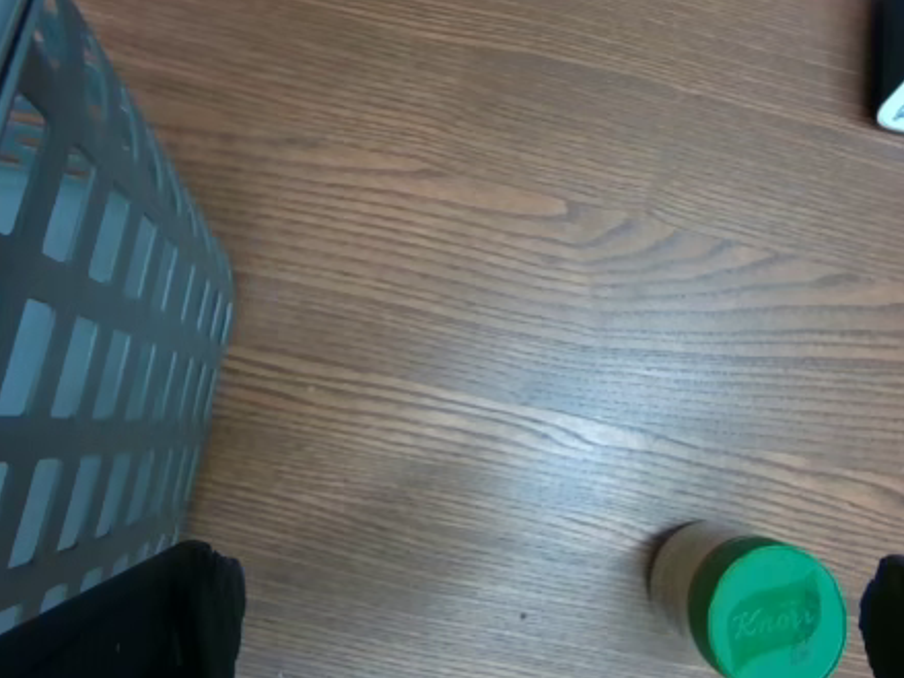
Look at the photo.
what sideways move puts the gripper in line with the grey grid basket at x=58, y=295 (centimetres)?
About 11.2 cm left.
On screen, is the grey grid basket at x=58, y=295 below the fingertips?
No.
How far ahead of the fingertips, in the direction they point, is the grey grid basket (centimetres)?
Roughly 7.3 cm.
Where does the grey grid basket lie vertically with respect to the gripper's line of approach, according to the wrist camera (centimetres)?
Just 1.5 cm up.
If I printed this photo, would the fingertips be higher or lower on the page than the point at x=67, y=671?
In the photo, the fingertips appear higher than the point at x=67, y=671.
